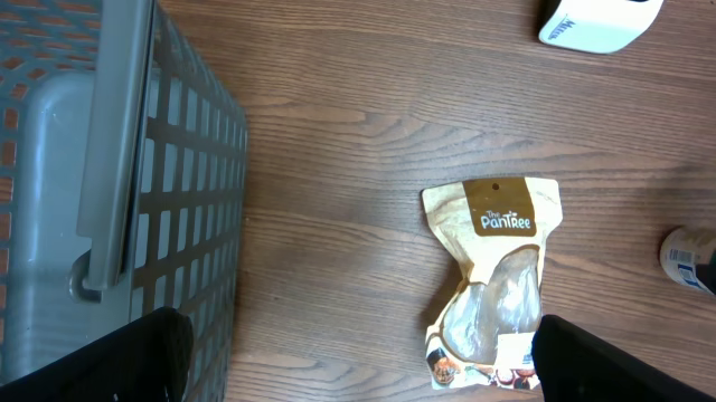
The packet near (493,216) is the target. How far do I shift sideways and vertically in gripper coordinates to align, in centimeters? 13.8 cm to the right, then 10.5 cm down
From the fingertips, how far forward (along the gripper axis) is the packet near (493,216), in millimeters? 260 mm
